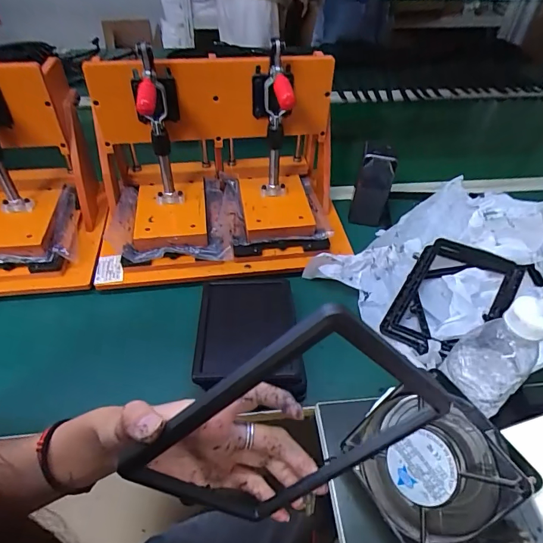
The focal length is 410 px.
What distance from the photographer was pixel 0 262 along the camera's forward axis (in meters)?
0.559

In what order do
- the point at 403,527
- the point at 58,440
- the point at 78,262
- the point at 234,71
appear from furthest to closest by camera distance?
1. the point at 78,262
2. the point at 234,71
3. the point at 403,527
4. the point at 58,440

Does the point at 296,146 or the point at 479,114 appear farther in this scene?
the point at 479,114

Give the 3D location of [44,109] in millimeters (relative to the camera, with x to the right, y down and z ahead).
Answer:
(-303, -216, 545)

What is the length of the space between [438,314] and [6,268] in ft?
1.947

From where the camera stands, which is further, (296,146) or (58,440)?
(296,146)

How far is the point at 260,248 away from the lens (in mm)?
609

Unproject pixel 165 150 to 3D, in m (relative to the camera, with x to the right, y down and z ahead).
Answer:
(-0.146, -0.166, 0.563)

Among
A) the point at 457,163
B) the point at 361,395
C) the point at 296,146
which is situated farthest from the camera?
the point at 457,163

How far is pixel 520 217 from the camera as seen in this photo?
537 mm

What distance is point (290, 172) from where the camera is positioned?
2.345 ft

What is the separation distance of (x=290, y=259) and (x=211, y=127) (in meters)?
0.227

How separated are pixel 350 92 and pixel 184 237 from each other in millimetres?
767

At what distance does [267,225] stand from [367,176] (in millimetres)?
229

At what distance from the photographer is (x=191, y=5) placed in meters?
2.406

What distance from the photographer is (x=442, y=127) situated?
1.190m

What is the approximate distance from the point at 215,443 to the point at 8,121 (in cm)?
51.8

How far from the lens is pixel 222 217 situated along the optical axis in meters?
0.614

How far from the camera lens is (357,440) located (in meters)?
0.397

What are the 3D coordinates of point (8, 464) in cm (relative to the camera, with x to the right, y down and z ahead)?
(-20.2, 14.8, 31.4)

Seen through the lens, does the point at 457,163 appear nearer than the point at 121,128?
No

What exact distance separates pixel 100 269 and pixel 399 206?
1.746 feet

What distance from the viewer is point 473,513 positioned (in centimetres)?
35.3
